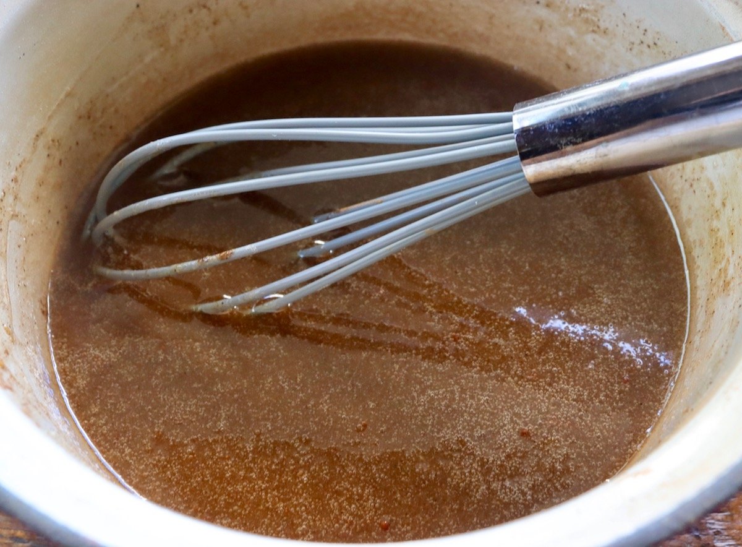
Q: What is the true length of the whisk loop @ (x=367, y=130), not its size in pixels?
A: 0.120 metres
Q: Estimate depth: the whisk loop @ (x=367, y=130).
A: 0.298 metres
